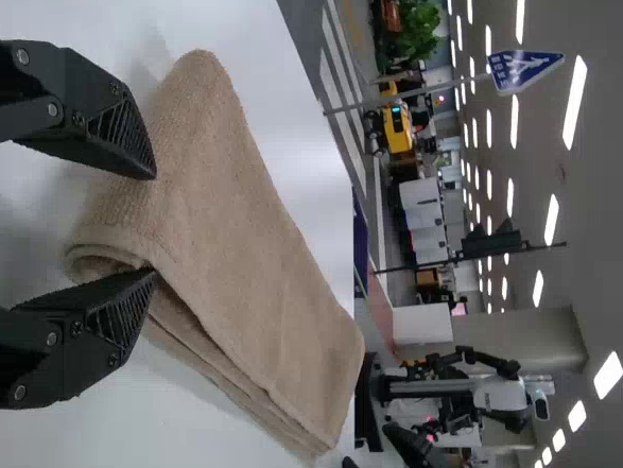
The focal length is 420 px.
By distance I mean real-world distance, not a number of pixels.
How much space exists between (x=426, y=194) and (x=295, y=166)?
332.90 inches

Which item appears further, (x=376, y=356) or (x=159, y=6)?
(x=376, y=356)

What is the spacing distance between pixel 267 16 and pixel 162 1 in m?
0.25

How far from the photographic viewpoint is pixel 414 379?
10.385 ft

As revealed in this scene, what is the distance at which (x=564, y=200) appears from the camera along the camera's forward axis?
223.89 inches

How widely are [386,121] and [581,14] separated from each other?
327.0 centimetres

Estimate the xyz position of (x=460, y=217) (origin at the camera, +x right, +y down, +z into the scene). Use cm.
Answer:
(344.9, -40.0, 976.3)

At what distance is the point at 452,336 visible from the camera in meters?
6.36

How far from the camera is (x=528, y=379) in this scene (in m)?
2.87

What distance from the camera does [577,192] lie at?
518.0cm

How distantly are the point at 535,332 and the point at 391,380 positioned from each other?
12.885 ft

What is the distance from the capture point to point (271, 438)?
14.39 inches

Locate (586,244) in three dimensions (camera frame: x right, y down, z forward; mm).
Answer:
(3378, 128, 5173)

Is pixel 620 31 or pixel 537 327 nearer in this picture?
pixel 620 31

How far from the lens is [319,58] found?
181.50 inches

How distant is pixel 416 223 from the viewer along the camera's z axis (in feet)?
29.34

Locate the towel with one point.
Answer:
(243,249)

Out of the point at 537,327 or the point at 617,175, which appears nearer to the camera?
the point at 617,175
